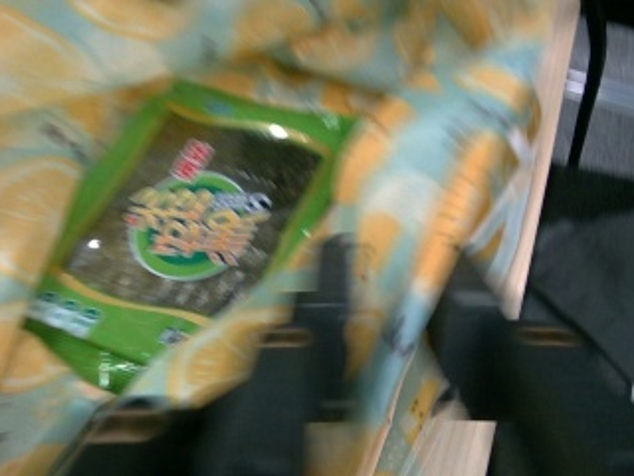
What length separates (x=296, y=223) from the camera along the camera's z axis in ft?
0.596

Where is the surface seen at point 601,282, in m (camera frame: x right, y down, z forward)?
(0.171, 0.027, 0.244)

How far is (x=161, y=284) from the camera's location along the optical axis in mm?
171

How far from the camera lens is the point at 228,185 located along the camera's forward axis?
0.192m

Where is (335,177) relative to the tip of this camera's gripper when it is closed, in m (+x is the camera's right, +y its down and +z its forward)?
(-0.011, -0.034, 0.077)

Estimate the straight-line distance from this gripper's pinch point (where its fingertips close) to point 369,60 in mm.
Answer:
119

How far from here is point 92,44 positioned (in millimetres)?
168

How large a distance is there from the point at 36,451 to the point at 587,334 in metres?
0.253

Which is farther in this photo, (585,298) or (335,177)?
(585,298)

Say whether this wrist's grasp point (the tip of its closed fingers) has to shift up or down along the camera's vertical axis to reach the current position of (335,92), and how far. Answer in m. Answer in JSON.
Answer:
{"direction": "up", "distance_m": 0.077}

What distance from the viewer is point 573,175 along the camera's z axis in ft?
1.119

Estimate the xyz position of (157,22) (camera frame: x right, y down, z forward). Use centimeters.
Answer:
(-6.0, -8.2, 16.9)

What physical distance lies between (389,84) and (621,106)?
1.430 m

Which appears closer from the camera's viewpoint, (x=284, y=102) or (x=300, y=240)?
(x=300, y=240)

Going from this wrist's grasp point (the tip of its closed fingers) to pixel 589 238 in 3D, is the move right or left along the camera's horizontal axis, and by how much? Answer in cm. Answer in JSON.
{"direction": "right", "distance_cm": 15.6}

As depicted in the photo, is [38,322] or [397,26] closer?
[38,322]

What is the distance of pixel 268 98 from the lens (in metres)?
0.209

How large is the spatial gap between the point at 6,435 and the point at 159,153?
119 millimetres

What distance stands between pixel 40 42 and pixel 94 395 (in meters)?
0.126

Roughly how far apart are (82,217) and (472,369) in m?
0.168

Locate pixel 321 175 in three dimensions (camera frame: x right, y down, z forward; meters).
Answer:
(0.003, -0.028, 0.191)

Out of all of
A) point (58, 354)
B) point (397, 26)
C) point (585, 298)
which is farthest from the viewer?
point (585, 298)

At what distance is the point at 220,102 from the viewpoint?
210 mm

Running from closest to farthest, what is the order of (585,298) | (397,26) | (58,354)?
(58,354)
(397,26)
(585,298)

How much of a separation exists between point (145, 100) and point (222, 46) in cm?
5.2

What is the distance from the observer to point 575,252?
0.259m

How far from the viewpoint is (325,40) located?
0.634 feet
